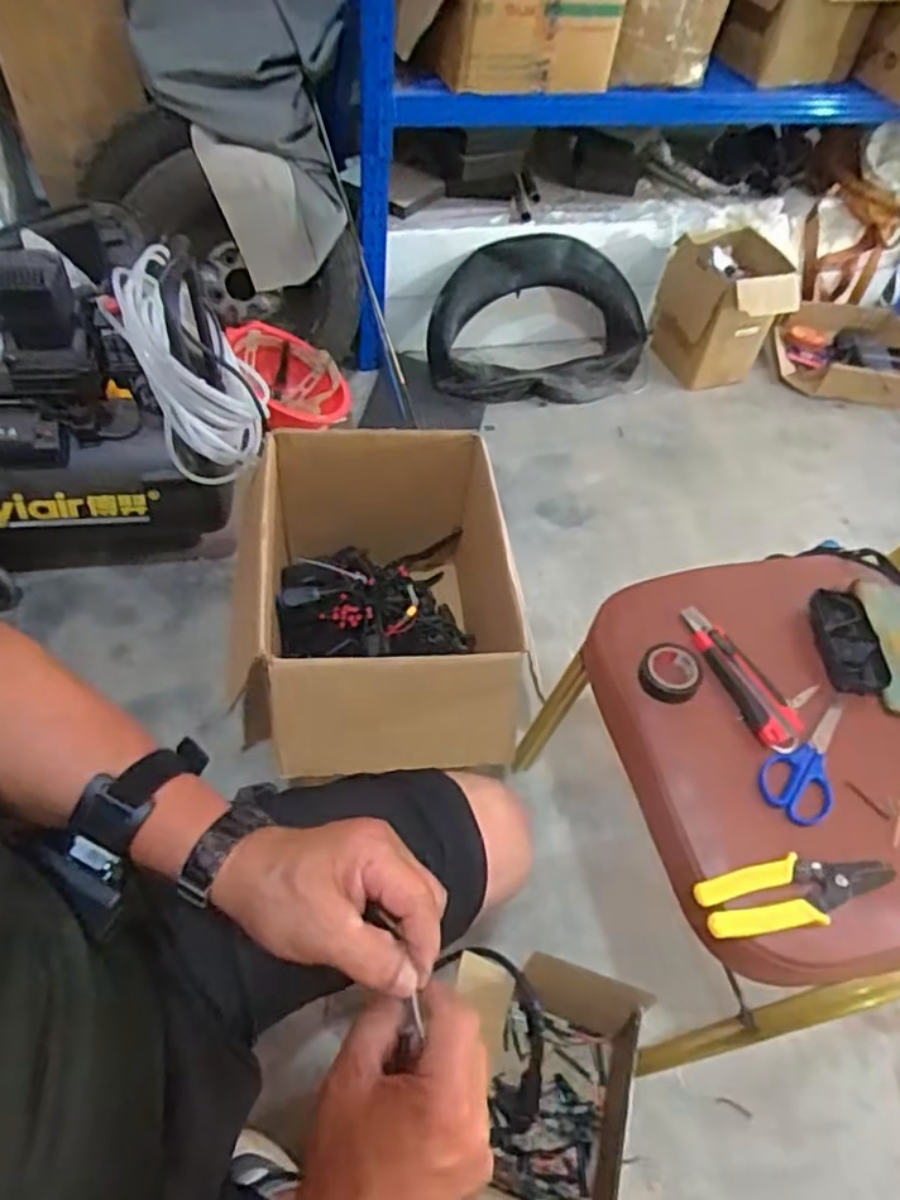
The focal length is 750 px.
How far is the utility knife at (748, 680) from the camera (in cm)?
68.9
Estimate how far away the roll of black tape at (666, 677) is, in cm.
68.1
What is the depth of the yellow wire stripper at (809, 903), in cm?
57.5
